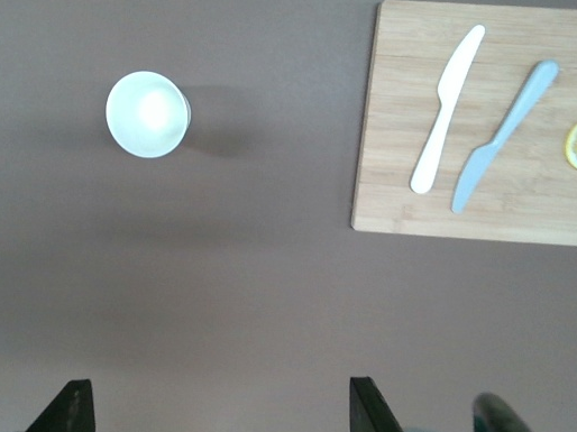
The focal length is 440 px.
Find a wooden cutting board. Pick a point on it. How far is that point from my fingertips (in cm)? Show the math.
Where the fingertips would meet: pixel (221, 384), depth: about 16.4 cm
Wooden cutting board: pixel (482, 123), depth: about 44.6 cm
Forward = object depth - fingertip depth = 44.6 - 16.4 = 28.2 cm
Right of the fingertips: about 25.1 cm
Down from the fingertips: about -16.5 cm
Straight-line distance = sqrt(forward^2 + right^2 + down^2) = sqrt(28.2^2 + 25.1^2 + (-16.5)^2) = 41.2 cm
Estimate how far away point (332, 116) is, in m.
0.463
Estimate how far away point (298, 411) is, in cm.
56.2
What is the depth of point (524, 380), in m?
0.536
